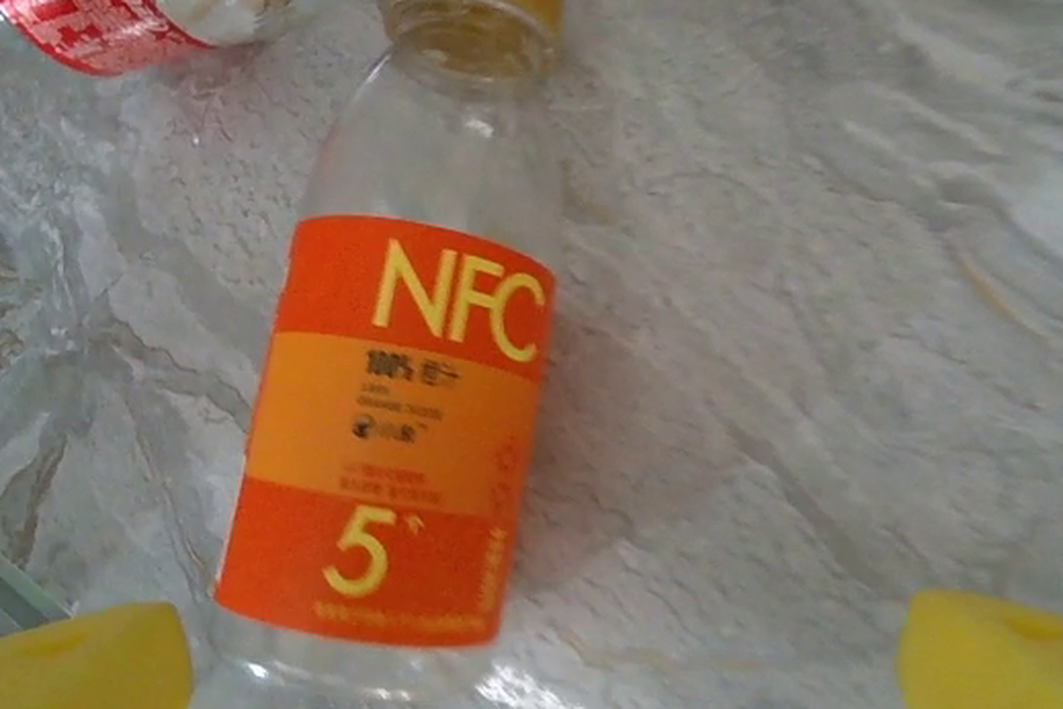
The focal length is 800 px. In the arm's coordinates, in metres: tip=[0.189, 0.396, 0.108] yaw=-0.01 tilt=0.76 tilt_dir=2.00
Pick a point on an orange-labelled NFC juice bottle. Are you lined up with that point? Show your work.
Orange-labelled NFC juice bottle: pixel (371, 544)
Going straight down, the gripper lands at: (698, 583)
Offset right in the image: about -0.044 m
Offset up in the image: about 0.011 m
Image right, in the arm's axes = (cos(yaw), sin(yaw)) = (cos(-0.01), sin(-0.01)) = (1.000, -0.010)
Image up, in the arm's axes = (-sin(yaw), cos(yaw)) = (0.010, 1.000)
Move = offset right * image right + offset up * image up = -0.044 * (1.000, -0.010) + 0.011 * (0.010, 1.000) = (-0.044, 0.011) m
Goal = tip + move = (0.189, 0.396) + (-0.044, 0.011) = (0.145, 0.407) m
Length of the move = sqrt((-0.044)^2 + 0.011^2) = 0.045 m
Lined up (within 0.02 m)? 0.045 >= 0.02, so no
